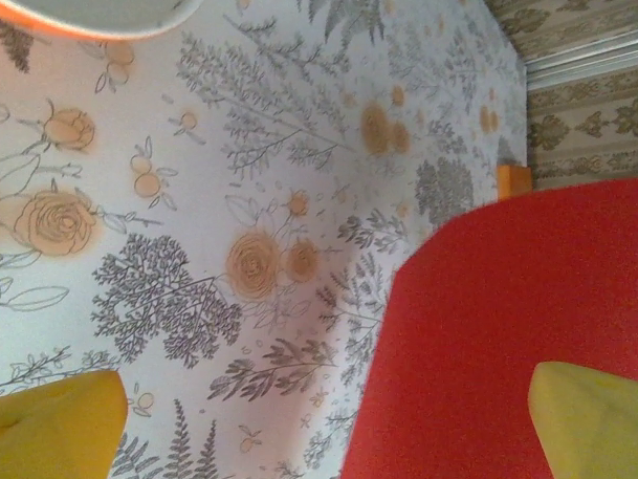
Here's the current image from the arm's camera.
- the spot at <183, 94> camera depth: 211 mm
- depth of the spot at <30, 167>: 159 mm
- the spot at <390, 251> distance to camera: 362 mm
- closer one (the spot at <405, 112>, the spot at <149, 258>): the spot at <149, 258>
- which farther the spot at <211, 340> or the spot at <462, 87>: the spot at <462, 87>
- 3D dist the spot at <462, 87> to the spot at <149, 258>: 446 mm
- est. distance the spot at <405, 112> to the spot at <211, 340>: 282 mm
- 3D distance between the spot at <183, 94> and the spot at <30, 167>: 82 mm
